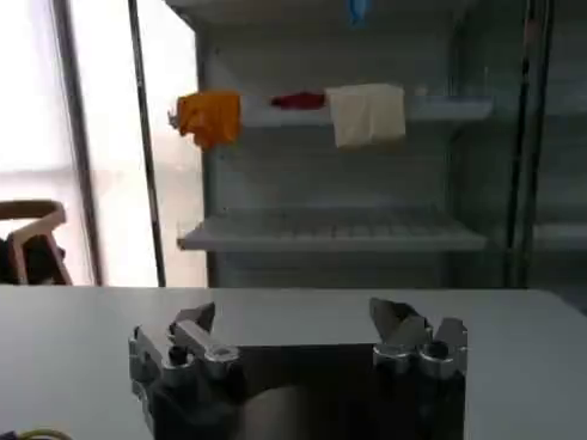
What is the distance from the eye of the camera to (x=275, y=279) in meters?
1.588

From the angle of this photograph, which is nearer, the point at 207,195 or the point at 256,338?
the point at 256,338

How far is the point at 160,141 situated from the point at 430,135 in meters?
1.152

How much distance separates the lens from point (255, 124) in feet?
3.826

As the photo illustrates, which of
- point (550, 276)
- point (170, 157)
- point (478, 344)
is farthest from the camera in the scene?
point (170, 157)

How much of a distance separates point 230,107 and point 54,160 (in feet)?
4.162

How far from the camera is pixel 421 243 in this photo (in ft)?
3.758

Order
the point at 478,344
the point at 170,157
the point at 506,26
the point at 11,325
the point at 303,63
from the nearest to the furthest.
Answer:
the point at 478,344 < the point at 11,325 < the point at 506,26 < the point at 303,63 < the point at 170,157

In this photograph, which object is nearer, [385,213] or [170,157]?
[385,213]

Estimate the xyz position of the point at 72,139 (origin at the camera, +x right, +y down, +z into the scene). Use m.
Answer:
(-1.049, -0.381, 1.852)

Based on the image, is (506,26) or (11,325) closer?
(11,325)

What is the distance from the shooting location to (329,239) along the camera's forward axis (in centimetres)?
117.5

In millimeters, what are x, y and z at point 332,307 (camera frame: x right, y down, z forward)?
(57, 127, 571)

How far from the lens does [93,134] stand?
1845 millimetres

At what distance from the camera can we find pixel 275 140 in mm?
1508

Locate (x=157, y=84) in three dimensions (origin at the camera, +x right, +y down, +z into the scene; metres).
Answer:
(-0.600, -0.595, 1.735)

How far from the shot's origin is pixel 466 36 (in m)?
1.295

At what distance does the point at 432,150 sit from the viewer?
144.7 centimetres

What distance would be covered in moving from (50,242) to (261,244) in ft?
3.443

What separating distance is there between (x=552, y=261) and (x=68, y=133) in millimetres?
2058

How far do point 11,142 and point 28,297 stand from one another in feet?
5.524

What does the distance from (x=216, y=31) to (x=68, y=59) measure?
2.695 ft

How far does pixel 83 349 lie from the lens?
1.565ft
